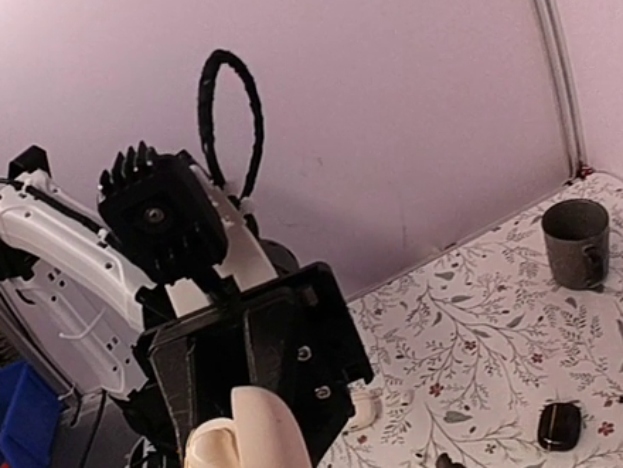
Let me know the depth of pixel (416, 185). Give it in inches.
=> Roughly 30 in.
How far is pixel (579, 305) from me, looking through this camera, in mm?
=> Its depth is about 544 mm.
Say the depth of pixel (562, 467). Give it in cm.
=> About 39 cm from the camera.
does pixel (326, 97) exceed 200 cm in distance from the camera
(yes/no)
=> No
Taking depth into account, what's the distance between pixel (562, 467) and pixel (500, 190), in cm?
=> Estimated: 52 cm.
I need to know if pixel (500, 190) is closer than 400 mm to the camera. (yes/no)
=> No
